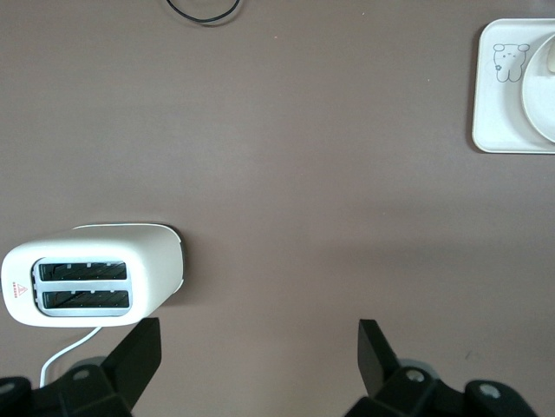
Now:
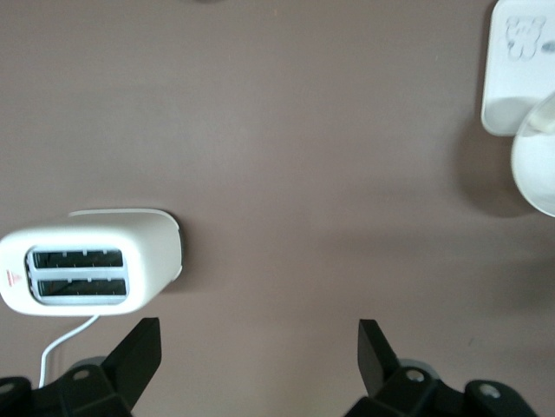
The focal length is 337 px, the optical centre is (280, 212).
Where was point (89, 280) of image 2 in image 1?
[92, 291]
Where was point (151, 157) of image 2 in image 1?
[155, 173]
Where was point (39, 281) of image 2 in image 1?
[44, 293]
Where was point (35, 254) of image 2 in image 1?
[41, 266]
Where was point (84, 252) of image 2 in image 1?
[88, 264]
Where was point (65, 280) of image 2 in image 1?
[69, 292]
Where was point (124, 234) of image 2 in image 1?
[128, 246]
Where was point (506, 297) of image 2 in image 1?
[502, 311]
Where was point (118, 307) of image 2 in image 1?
[121, 319]
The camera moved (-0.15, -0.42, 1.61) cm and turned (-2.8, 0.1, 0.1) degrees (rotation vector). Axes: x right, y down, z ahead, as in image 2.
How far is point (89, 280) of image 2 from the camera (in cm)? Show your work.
Match in image 1: (92, 291)
Lens distortion: small
Corrected for the turn = (92, 291) rotated by (2.8, -0.1, -0.1) degrees = (93, 274)
Parallax in y = 274 - 280 = -6 px, too small to triangulate
Depth ≈ 51.5 cm
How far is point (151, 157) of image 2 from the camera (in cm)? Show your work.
Match in image 1: (155, 173)
Lens distortion: small
Corrected for the turn = (155, 173) rotated by (2.8, -0.1, -0.1) degrees = (153, 156)
Parallax in x = 153 - 151 = 2 px, too small to triangulate
Depth ≈ 59.1 cm
